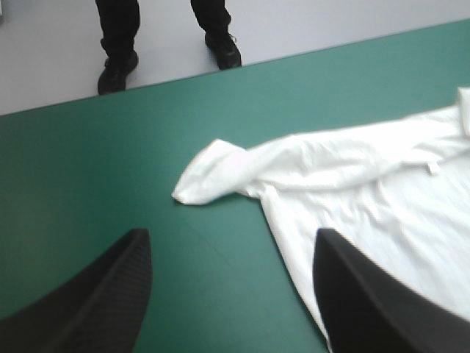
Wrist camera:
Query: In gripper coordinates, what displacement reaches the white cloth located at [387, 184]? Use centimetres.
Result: 20.0 right; 12.5 down; 32.3 forward
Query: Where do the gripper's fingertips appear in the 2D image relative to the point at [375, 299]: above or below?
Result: Above
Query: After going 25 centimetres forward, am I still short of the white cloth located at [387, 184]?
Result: Yes
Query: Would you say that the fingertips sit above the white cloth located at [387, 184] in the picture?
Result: No
